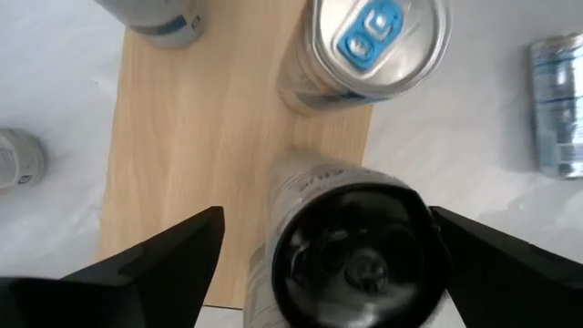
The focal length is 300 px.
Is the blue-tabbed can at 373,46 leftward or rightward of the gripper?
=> right
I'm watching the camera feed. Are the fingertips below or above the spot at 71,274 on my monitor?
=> Above
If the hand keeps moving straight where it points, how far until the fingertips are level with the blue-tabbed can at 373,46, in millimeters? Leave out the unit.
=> 14
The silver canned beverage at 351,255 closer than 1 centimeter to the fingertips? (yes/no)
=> No
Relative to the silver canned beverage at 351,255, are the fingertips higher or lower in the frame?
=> Higher
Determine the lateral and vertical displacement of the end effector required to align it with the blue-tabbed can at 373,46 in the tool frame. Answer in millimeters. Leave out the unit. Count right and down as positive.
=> 17, -60
